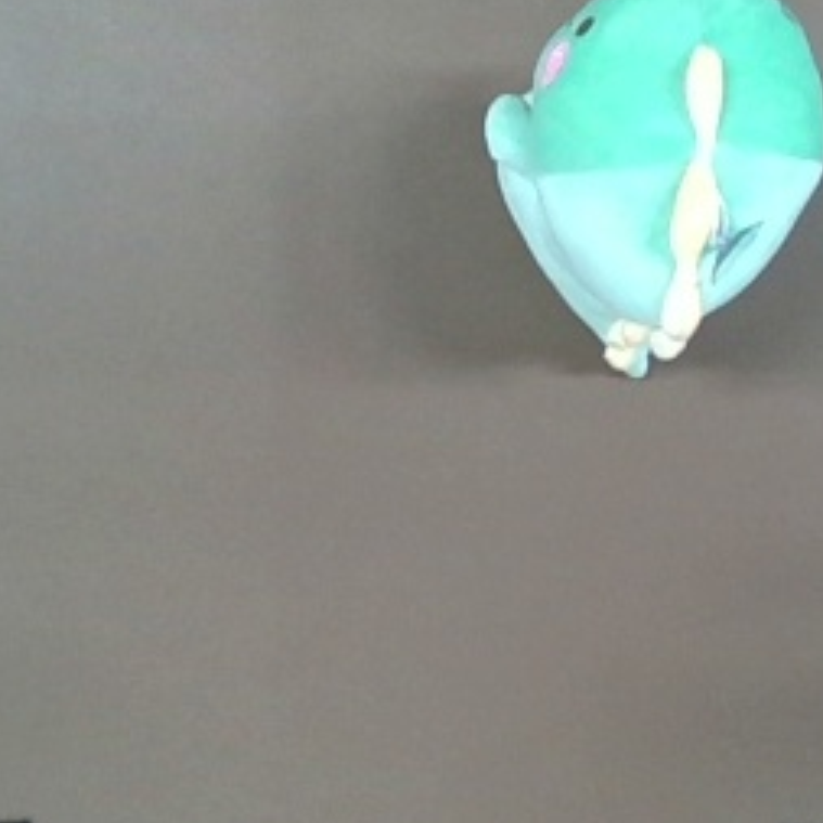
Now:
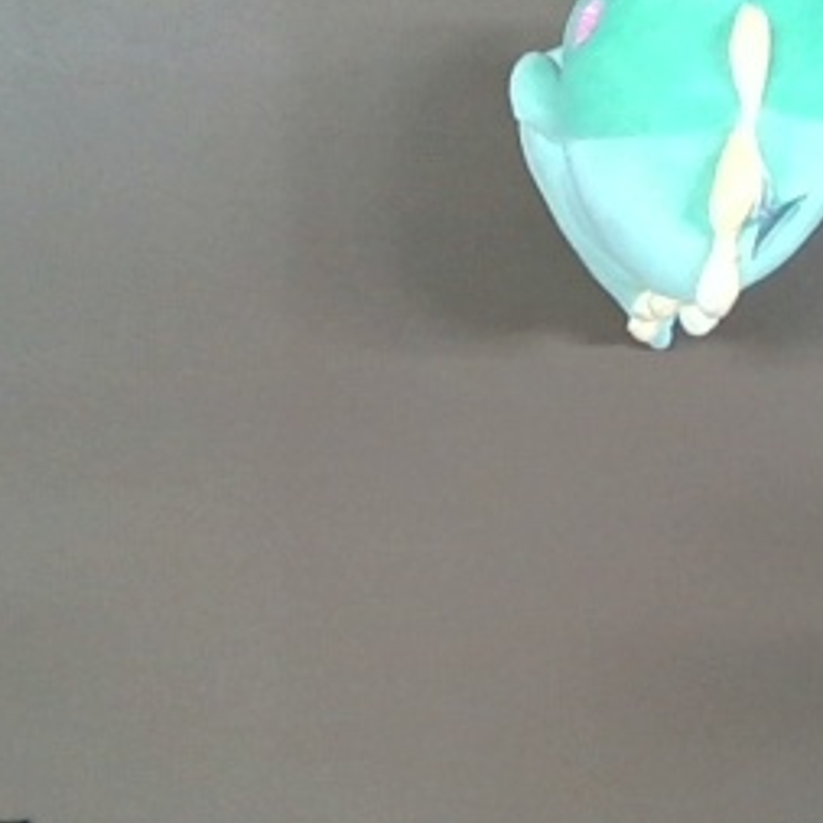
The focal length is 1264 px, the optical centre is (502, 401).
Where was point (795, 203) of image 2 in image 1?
[751, 230]
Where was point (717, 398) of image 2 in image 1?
[692, 424]
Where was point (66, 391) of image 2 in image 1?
[66, 426]
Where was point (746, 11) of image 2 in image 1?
[700, 52]
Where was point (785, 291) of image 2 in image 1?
[754, 319]
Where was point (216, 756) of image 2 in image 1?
[213, 780]
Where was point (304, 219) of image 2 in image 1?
[293, 257]
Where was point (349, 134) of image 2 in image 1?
[336, 176]
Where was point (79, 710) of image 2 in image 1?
[80, 737]
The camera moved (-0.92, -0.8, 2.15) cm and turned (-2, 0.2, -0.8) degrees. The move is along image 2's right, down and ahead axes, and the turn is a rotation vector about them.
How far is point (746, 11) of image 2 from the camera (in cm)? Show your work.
Match in image 1: (700, 52)
Lens distortion: small
With the camera's turn undone = (700, 52) rotated by (2, -0.2, 0.8) degrees = (703, 7)
Parallax in x = 703 − 746 = -43 px
Pixels from centre = 703 − 502 = 201 px
Depth = (focal length × move right − pixels from centre × move ahead) / parallax = (1264 × (-0.92) − 201 × 2.15) / (-43) = (-1162.88 − 432.15) / (-43) = -1595.03 / (-43) = 37.1 cm
